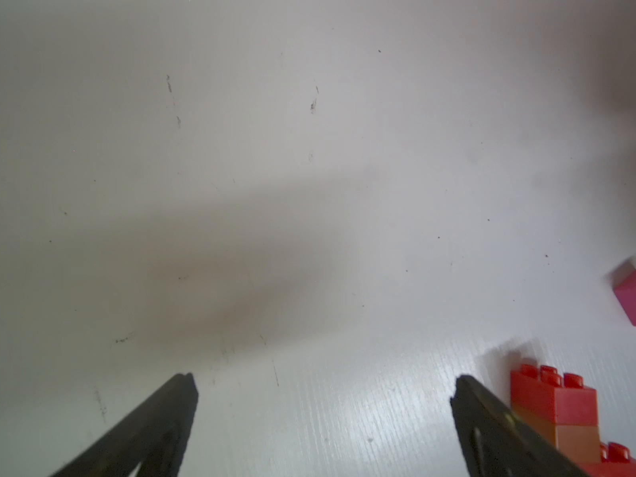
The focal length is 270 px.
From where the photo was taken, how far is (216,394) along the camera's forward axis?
0.159m

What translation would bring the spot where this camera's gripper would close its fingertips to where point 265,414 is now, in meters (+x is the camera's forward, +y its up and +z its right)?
(0.066, -0.049, -0.034)

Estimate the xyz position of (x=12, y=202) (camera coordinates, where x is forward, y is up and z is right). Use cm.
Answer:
(15.8, 2.0, -17.7)

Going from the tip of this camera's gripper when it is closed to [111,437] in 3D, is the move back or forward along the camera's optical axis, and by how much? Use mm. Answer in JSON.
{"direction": "back", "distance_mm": 28}

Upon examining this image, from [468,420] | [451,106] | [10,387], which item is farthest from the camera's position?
[451,106]

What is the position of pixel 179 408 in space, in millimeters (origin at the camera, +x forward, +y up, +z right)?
(87, -51, -45)

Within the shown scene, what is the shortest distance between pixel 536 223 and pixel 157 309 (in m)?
0.275

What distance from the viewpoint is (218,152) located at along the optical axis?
0.178 meters

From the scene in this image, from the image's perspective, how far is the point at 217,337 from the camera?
0.536 feet

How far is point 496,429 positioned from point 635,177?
0.291 m

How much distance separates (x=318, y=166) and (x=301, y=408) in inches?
5.81

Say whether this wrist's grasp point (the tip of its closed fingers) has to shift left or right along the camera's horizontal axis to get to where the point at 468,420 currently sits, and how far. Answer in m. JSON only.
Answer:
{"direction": "right", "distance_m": 0.046}

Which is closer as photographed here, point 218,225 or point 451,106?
point 218,225

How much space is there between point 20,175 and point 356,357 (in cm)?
22.8

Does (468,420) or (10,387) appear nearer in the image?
(468,420)

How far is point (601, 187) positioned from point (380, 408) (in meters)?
0.248

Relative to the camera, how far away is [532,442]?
63 mm

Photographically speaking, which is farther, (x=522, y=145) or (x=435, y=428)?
(x=522, y=145)

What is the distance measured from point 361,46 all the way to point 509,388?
259 mm

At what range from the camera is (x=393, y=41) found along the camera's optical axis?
0.684 ft

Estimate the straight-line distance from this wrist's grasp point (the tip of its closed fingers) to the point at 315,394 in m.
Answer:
0.082

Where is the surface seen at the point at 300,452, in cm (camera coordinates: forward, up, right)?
(16.1, -12.1, -1.0)

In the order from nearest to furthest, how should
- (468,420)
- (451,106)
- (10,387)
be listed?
(468,420)
(10,387)
(451,106)

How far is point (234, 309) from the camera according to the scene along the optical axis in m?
0.167

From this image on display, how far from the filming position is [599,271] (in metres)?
0.207

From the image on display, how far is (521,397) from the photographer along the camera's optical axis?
17.7cm

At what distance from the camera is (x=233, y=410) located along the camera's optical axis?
0.523ft
